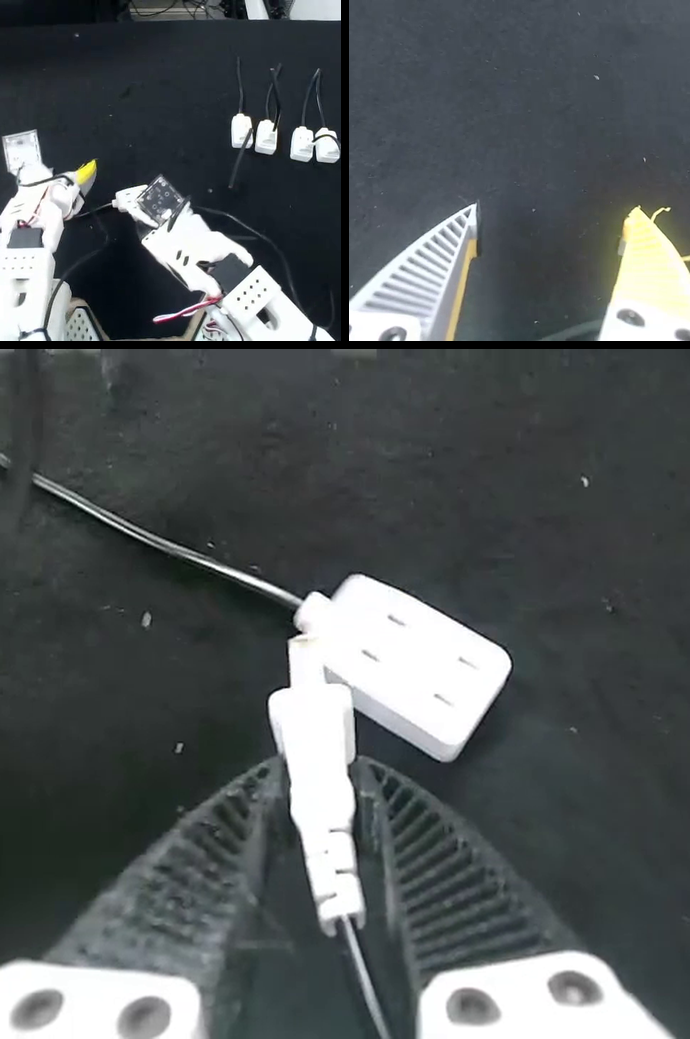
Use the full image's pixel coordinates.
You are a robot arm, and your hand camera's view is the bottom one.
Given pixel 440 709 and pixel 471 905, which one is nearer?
pixel 471 905

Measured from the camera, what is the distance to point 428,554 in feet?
0.63

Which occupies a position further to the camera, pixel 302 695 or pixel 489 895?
pixel 302 695

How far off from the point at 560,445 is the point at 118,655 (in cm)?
14.7

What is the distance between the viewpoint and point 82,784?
17.2 centimetres

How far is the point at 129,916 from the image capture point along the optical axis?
0.290 feet

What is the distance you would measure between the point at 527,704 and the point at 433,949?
0.11 metres

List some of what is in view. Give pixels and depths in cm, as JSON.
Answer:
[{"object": "outlet block", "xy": [412, 664], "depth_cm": 16.0}, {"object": "plug", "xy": [307, 726], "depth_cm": 12.6}]

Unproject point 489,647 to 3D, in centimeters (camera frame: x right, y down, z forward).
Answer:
(3.6, -1.2, 16.0)

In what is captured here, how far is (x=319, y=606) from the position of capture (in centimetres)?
17.5

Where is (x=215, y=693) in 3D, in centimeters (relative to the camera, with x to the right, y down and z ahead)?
(-3.5, 0.0, 17.9)

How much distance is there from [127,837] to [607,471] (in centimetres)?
17.5

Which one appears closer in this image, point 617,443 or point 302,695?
point 302,695

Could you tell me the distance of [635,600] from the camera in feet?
0.62

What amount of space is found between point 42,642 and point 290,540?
7.5 centimetres

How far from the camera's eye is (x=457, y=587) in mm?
189

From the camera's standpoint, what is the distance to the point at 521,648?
183 millimetres

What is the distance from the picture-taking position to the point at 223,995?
81 millimetres
